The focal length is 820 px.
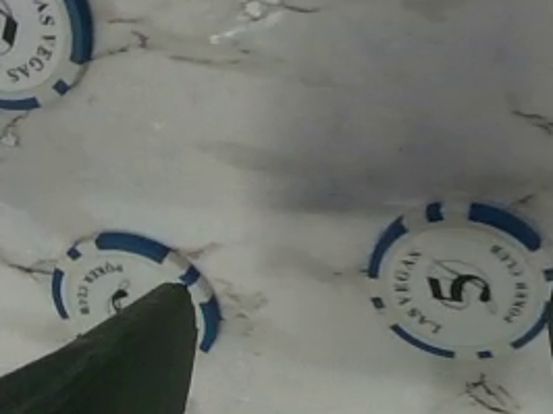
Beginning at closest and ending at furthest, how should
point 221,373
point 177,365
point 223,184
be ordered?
1. point 177,365
2. point 223,184
3. point 221,373

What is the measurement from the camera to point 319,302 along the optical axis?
0.18m

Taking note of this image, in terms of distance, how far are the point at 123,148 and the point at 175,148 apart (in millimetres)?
12

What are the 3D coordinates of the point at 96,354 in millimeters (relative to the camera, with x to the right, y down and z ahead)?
(-23, 19, 112)

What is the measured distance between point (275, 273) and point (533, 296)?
0.185ft

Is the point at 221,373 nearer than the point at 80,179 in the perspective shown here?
No

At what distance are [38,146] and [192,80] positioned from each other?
0.134 ft

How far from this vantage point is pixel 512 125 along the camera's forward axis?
147 mm

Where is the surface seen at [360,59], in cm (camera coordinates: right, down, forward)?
(1.6, -2.7, 14.9)

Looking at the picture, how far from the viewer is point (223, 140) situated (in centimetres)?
16.8

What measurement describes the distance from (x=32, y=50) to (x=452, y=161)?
0.09 meters

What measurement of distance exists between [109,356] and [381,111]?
0.230ft

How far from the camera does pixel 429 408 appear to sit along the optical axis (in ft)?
0.63

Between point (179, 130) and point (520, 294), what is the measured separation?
0.256 feet

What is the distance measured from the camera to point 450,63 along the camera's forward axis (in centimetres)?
14.4

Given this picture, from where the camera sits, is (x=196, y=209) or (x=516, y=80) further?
(x=196, y=209)

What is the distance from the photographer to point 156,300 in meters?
0.14

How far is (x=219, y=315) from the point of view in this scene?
195 mm

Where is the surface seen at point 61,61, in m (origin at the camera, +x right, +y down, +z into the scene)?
(-0.041, -0.028, 0.167)

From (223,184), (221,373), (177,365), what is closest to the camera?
(177,365)

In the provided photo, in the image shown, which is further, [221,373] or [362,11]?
[221,373]

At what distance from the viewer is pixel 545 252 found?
0.16 metres

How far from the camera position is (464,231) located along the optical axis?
0.16m
